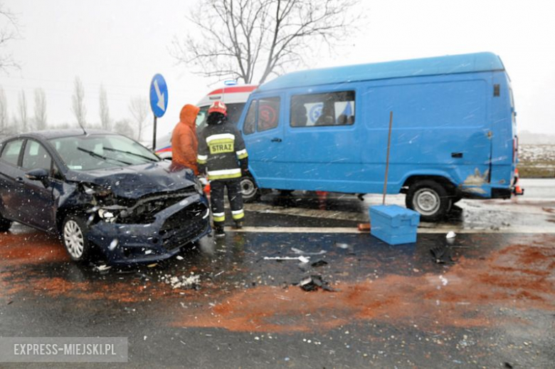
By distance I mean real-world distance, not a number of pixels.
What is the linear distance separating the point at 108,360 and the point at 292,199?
623 centimetres

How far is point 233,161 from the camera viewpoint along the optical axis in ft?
19.0

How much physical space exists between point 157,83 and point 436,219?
266 inches

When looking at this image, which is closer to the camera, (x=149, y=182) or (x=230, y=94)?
(x=149, y=182)

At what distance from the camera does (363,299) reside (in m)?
3.52

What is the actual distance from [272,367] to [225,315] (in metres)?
0.83

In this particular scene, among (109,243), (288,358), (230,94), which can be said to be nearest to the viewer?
(288,358)

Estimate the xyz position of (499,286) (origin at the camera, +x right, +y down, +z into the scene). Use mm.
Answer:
(2248, 1028, 3793)

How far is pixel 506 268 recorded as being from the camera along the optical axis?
428cm

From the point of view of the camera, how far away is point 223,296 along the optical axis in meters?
3.60

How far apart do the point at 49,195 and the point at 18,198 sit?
0.93 meters

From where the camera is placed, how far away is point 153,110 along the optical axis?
358 inches

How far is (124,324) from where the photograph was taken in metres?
3.12

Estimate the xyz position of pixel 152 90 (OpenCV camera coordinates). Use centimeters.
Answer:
(-300, -227, 898)

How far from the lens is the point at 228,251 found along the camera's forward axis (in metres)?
4.93

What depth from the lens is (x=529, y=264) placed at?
14.3 ft

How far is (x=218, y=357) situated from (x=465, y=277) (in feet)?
9.21

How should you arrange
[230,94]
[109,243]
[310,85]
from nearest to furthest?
[109,243] → [310,85] → [230,94]

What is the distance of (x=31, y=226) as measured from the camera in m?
5.15

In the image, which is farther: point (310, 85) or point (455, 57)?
point (310, 85)

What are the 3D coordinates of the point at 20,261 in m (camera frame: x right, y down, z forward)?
(-3.19, 0.95, 4.66)

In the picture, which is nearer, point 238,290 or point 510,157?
point 238,290

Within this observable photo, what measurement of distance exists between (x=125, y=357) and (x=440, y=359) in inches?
87.5
